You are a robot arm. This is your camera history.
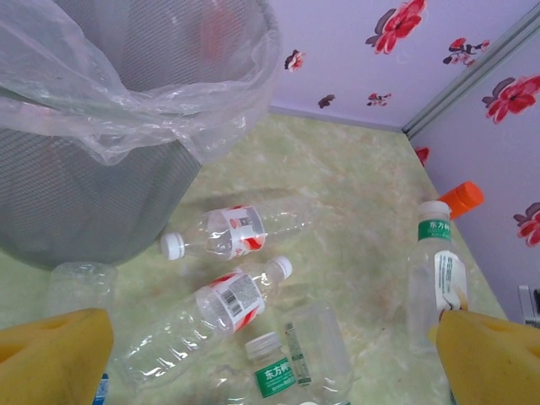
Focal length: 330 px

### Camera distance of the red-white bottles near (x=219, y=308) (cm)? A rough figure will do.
~35 centimeters

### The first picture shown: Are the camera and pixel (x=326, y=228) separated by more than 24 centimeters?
yep

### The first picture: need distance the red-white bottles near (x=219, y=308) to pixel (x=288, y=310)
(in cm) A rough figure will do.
~14 centimeters

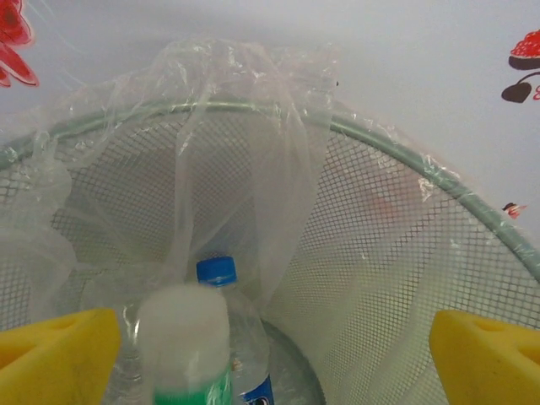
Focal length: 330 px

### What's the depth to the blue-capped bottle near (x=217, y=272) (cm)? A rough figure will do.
~25 centimeters

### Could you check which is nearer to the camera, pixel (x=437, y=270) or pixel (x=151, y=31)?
pixel (x=437, y=270)

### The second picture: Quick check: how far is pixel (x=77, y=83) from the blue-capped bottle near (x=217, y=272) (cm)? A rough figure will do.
~20 centimeters

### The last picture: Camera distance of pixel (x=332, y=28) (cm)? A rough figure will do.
~24 centimeters

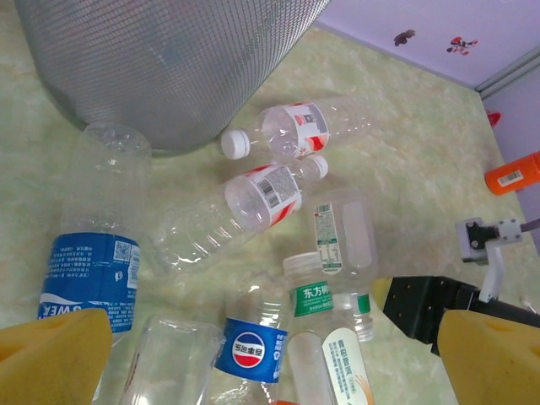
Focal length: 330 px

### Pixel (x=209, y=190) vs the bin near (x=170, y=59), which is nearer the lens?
the bin near (x=170, y=59)

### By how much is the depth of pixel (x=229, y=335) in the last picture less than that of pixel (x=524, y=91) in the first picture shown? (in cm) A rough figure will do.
42 centimeters

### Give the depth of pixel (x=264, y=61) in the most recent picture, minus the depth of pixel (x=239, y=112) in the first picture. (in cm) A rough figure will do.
6 centimeters

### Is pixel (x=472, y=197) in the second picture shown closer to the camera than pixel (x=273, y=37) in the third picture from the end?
yep

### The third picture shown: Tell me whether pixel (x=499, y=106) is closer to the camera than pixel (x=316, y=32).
nope

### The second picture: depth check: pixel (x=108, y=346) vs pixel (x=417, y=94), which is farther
pixel (x=417, y=94)

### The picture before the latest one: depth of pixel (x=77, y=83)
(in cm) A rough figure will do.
~28 centimeters

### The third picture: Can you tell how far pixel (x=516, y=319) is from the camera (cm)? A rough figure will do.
~27 centimeters

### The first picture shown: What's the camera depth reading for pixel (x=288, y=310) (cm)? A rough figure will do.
~45 centimeters

